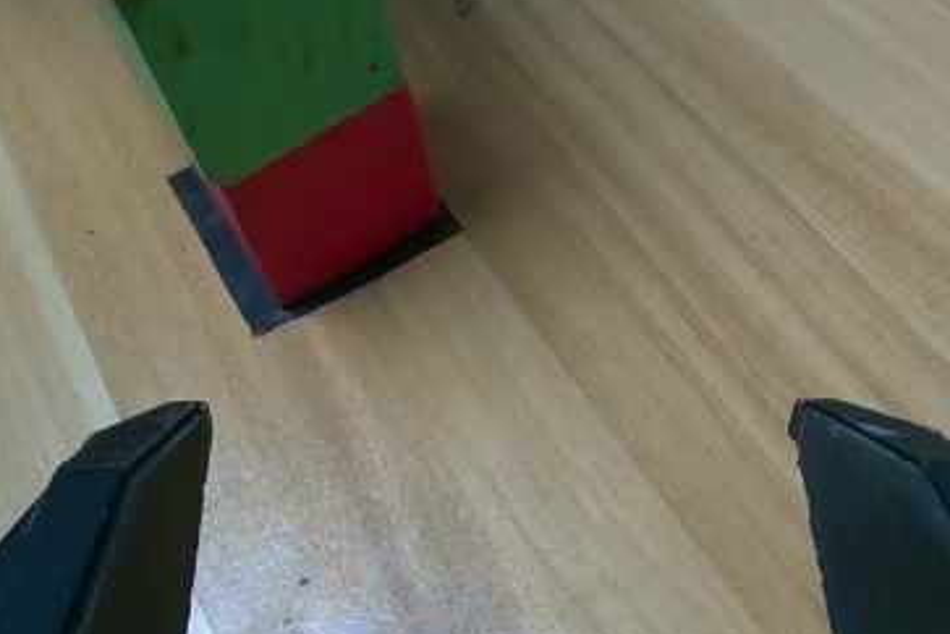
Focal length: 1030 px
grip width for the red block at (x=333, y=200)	40 millimetres
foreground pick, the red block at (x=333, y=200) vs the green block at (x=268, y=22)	the green block
